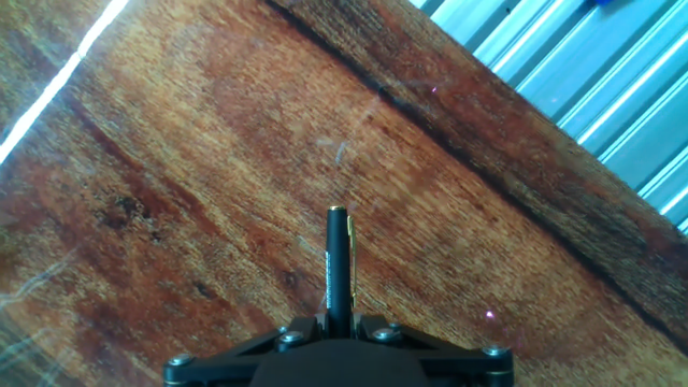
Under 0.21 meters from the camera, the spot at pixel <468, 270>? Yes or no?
no

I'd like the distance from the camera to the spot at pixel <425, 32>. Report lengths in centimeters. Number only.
33.9

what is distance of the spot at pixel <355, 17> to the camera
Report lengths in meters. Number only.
0.340

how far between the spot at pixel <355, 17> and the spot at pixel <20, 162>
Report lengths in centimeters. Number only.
28.3

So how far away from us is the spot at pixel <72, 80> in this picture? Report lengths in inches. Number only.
14.4

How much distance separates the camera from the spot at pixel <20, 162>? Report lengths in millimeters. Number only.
382

